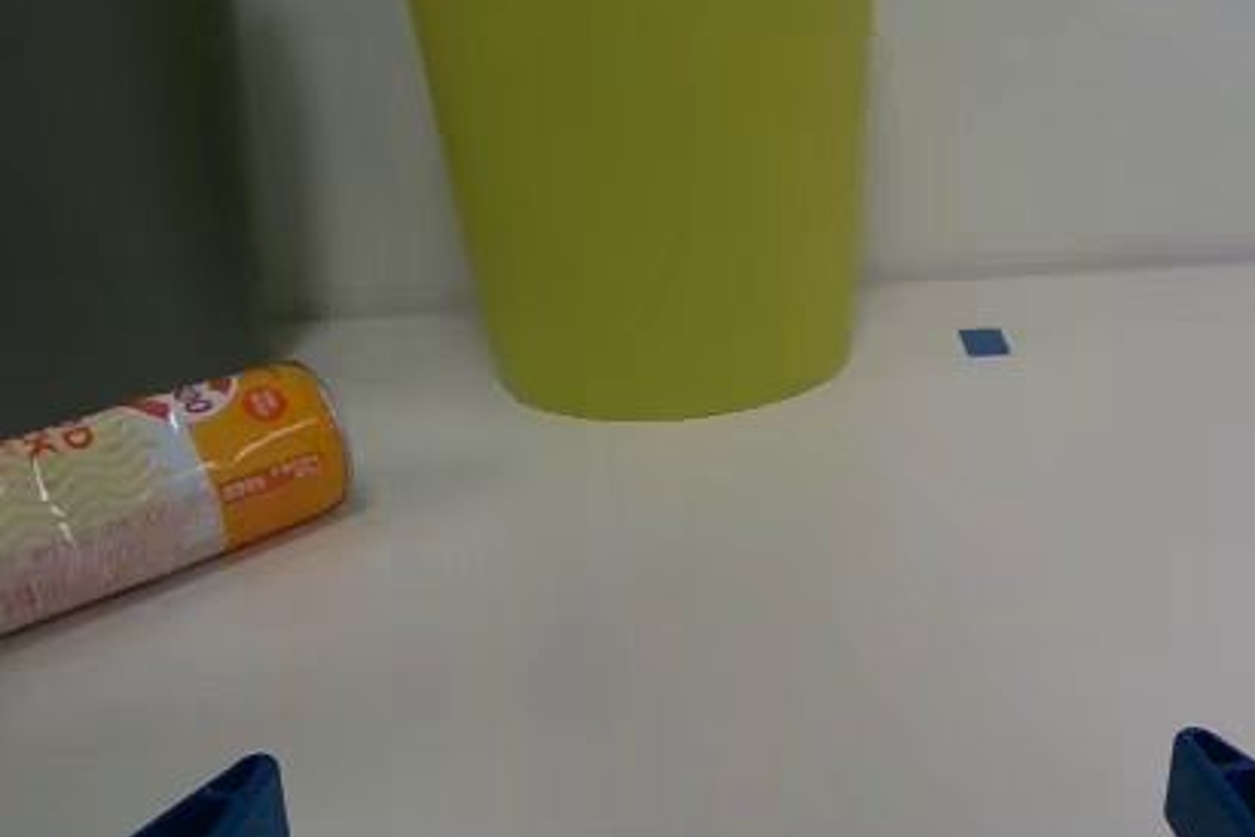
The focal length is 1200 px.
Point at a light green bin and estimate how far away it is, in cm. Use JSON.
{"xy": [633, 77], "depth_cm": 41.2}
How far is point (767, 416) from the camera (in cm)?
46.9
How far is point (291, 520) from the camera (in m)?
0.389
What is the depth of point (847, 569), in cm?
35.3
